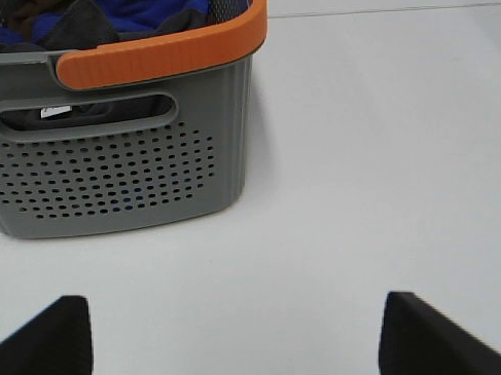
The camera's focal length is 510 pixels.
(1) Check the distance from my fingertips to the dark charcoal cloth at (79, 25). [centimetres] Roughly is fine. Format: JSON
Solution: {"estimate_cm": 43}
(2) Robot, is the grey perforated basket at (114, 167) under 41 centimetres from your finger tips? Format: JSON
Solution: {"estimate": true}
